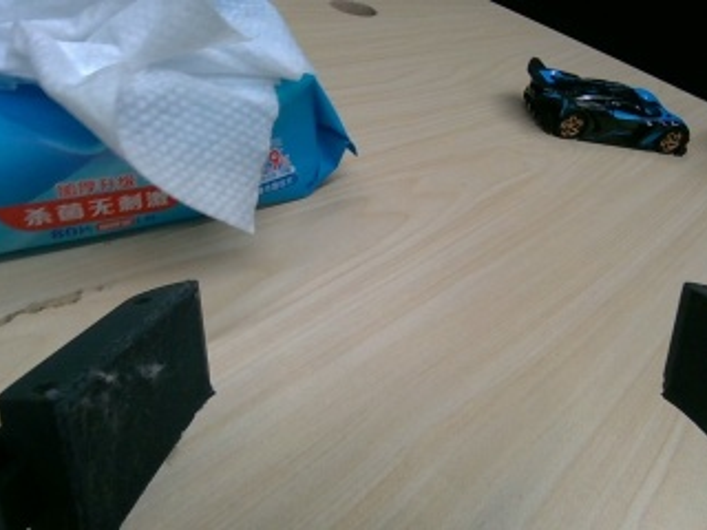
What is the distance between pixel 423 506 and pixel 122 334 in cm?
11.2

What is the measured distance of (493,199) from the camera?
0.901 feet

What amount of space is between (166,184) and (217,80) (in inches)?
1.66

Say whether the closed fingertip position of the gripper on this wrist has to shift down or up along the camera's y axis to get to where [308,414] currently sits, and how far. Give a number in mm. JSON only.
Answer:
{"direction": "down", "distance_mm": 42}

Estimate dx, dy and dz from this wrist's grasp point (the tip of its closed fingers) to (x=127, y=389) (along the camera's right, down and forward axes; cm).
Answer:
(-5.0, 1.0, -4.4)

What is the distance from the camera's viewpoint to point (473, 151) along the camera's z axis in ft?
1.027

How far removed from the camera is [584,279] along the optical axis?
0.236 m

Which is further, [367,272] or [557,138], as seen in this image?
[557,138]

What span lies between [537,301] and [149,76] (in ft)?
0.597

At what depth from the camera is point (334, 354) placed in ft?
0.594

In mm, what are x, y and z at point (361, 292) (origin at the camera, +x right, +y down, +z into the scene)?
(4, 12, 205)

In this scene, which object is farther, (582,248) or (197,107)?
(582,248)

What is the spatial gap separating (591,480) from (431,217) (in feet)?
0.469

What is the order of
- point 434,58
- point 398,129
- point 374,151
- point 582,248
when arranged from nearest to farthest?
point 582,248, point 374,151, point 398,129, point 434,58

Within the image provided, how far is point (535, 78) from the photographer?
35.7 cm

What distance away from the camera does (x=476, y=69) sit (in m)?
0.426

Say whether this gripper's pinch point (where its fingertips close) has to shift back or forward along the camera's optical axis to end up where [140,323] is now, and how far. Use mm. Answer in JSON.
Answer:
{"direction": "back", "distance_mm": 39}

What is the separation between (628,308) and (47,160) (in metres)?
0.250

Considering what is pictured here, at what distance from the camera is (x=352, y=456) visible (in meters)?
0.154

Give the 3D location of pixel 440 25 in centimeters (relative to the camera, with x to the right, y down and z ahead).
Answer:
(9.4, -25.7, 50.6)

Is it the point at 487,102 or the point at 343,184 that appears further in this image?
the point at 487,102

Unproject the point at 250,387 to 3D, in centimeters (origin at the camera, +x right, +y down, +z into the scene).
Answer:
(-3.4, 4.2, 16.6)

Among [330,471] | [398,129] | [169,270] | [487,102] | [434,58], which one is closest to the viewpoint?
[330,471]

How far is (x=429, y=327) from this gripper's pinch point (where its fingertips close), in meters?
0.088

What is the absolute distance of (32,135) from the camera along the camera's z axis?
0.164 m

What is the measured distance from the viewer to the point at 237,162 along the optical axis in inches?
7.03

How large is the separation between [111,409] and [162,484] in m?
0.090
